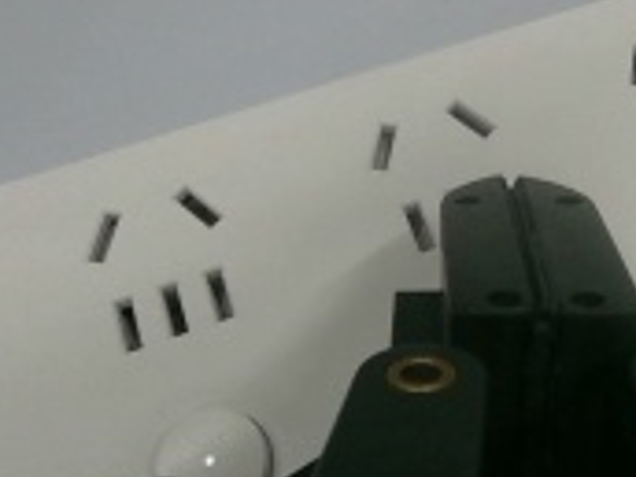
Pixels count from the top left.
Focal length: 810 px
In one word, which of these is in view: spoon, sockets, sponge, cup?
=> Sockets
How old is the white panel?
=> I can't tell its age from the photo.
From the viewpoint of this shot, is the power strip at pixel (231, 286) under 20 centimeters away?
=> yes
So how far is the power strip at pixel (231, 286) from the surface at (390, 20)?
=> 8.2 centimeters
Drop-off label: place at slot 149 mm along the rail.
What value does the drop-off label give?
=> The drop-off label gives 149 mm.
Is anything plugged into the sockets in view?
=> No, the slots that can be seen are empty.
